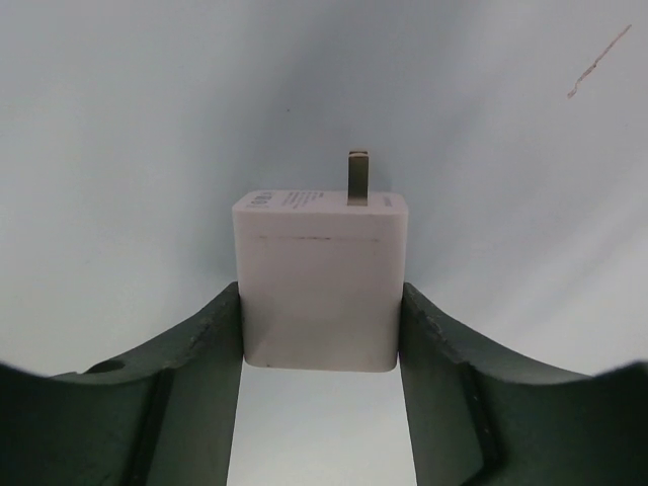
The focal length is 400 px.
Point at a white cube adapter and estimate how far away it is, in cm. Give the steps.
Location: (320, 253)
Opposite edges: (237, 261), (404, 261)
Apparent size = 404 - 237 = 167 px
Physical size ≈ 5.3 cm
Depth = focal length · physical size / apparent size = 400 · 5.3 / 167 = 12.7 cm
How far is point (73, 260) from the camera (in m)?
0.163
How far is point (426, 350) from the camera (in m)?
0.099
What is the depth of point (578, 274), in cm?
14.9
